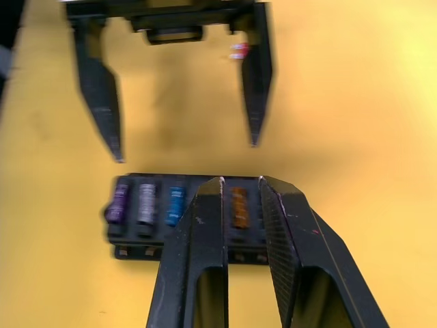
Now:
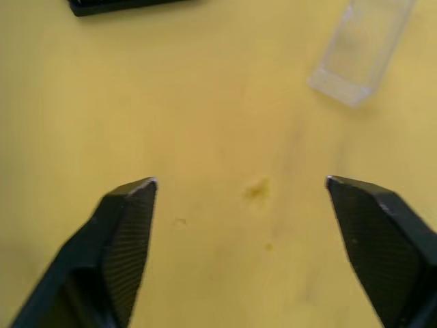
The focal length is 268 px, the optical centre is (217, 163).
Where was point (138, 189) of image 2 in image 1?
on the gripper
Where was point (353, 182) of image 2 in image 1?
on the gripper
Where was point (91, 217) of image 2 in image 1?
on the gripper
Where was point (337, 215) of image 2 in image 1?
on the gripper
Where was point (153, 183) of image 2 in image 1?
on the gripper
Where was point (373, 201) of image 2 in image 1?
on the gripper
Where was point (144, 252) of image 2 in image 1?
on the gripper
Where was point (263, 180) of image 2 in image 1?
out of view
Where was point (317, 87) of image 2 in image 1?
out of view
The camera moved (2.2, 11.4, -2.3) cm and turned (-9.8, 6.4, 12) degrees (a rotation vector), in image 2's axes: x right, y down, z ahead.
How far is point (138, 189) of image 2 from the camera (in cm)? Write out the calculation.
Same point in image 1: it moves with the camera, so can't triangulate
Depth: about 8.5 cm
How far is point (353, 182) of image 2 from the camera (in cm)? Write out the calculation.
Same point in image 1: it moves with the camera, so can't triangulate
Depth: about 9.2 cm
